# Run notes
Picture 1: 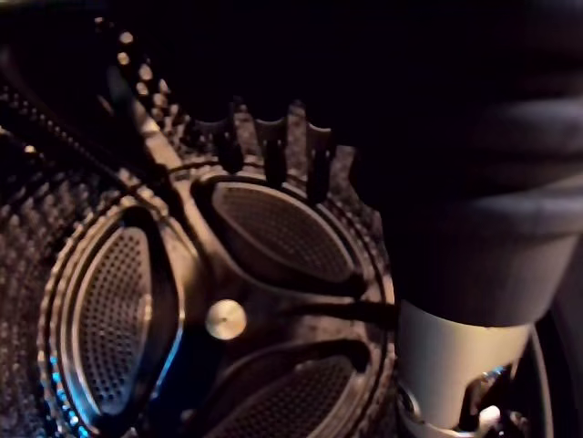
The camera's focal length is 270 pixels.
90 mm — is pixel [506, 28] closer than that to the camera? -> yep
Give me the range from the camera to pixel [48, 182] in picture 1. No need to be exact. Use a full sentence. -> In camera coordinates, pixel [48, 182] in picture 1 has a depth of 370 mm.
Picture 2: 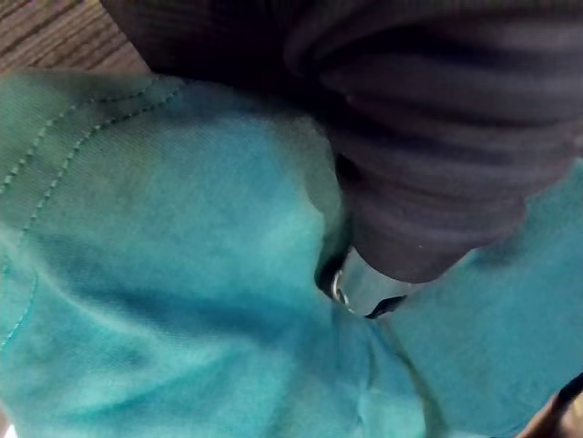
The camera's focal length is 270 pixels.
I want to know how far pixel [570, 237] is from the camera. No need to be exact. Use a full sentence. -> The camera sees pixel [570, 237] at a depth of 105 mm.
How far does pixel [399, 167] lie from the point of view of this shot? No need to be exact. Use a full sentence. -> From the viewpoint of this photo, pixel [399, 167] is 59 mm away.
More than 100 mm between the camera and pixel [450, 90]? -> nope
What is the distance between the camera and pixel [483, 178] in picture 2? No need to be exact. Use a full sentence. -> Seen from the camera, pixel [483, 178] in picture 2 lies at a depth of 61 mm.
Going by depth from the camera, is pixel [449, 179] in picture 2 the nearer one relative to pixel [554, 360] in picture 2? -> yep
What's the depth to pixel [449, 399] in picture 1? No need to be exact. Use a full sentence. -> In camera coordinates, pixel [449, 399] in picture 1 has a depth of 96 mm.
